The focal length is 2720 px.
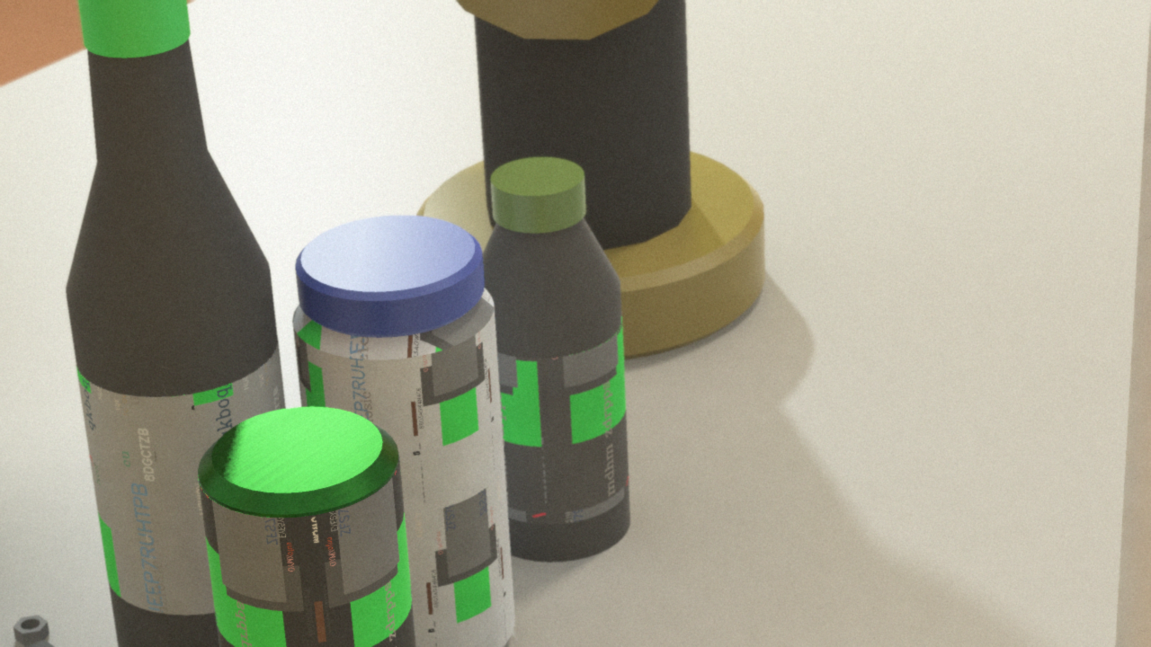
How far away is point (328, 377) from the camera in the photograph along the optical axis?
0.800 metres

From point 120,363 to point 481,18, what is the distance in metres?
0.253

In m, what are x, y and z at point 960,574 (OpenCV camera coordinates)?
(0.126, 0.082, 0.891)

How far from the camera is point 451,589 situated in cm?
83.0

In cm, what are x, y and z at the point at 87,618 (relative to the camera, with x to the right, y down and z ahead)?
(-16.0, 9.7, 89.2)

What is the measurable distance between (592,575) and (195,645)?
14.4 cm

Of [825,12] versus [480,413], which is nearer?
[480,413]

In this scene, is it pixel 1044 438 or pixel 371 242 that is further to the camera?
pixel 1044 438

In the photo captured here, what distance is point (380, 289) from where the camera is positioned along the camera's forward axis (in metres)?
0.786

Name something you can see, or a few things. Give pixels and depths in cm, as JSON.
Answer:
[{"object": "jar", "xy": [431, 390], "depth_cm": 79.7}]

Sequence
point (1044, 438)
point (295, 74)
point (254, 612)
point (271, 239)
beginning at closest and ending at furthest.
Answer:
point (254, 612)
point (1044, 438)
point (271, 239)
point (295, 74)

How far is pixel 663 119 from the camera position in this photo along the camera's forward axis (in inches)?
40.50

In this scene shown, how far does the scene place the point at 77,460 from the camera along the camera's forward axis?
984mm

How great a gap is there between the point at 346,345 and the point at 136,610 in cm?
10.9

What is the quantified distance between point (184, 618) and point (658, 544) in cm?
17.6

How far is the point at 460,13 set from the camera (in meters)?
1.367

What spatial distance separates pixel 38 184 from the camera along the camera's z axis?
120.3 cm

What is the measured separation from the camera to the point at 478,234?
3.464 ft
